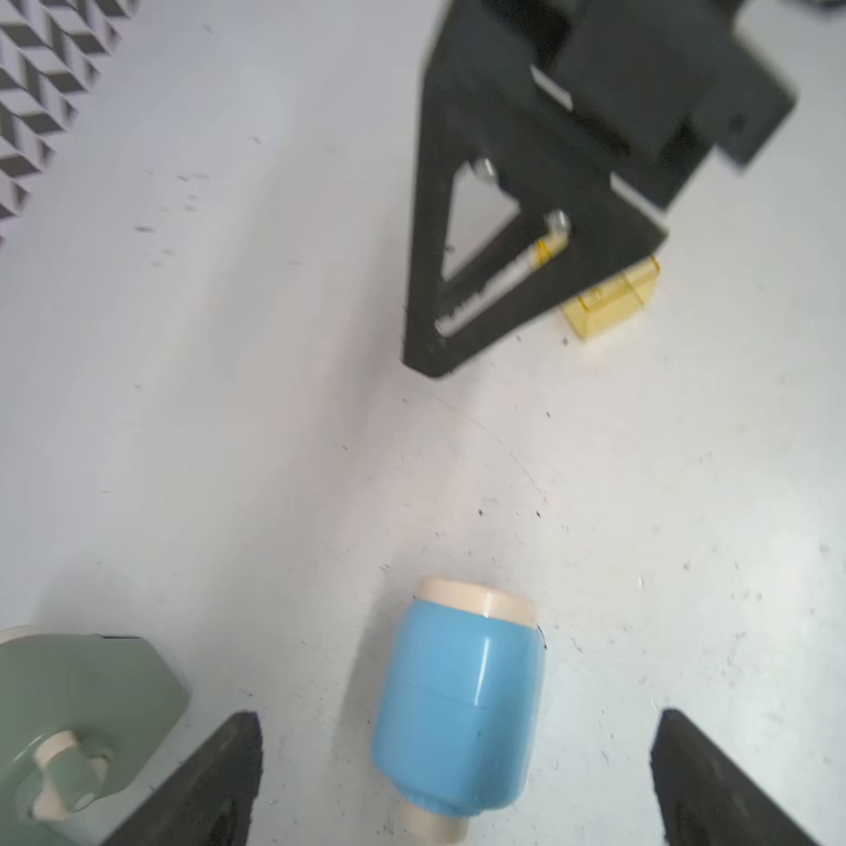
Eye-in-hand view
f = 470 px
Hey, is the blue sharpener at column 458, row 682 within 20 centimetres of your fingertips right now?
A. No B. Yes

B

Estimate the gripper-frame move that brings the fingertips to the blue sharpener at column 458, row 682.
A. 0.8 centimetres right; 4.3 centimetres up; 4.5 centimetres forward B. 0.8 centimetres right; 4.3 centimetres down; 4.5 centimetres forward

B

